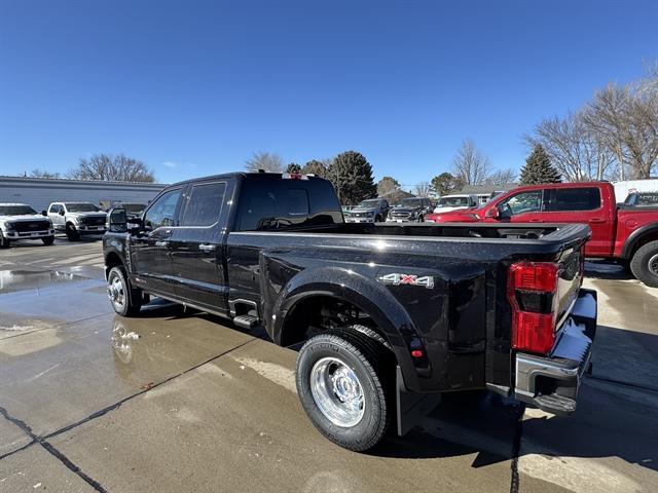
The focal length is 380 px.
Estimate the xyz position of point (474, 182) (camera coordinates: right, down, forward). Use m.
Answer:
(27.42, -12.11, 71.88)

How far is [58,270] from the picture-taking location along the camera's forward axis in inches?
421

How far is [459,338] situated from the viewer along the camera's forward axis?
208 cm

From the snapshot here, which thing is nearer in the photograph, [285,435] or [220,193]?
[285,435]

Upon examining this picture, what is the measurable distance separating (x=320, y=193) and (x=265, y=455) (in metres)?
2.92

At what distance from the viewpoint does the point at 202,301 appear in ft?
13.7

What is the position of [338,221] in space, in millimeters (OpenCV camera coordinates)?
(125, -323, 4887)

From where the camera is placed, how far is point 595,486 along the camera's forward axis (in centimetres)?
222

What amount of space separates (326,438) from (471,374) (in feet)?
4.04

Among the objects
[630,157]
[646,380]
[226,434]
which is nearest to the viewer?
[226,434]

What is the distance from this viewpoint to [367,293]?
237 centimetres

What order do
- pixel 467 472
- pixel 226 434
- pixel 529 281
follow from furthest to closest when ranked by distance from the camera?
pixel 226 434 > pixel 467 472 > pixel 529 281

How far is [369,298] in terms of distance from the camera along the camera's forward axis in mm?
2352

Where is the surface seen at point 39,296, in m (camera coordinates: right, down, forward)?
(-5.71, 0.98, 7.52)

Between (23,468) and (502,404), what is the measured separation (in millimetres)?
3507

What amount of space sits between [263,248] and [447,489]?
212 centimetres

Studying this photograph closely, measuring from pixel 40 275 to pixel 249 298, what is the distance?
369 inches

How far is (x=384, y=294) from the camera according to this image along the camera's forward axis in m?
2.31

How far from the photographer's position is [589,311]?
113 inches

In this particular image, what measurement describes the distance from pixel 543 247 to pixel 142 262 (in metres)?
4.84

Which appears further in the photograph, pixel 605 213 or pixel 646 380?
pixel 605 213

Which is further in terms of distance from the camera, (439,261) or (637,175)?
(637,175)

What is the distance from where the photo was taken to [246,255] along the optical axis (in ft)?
11.3
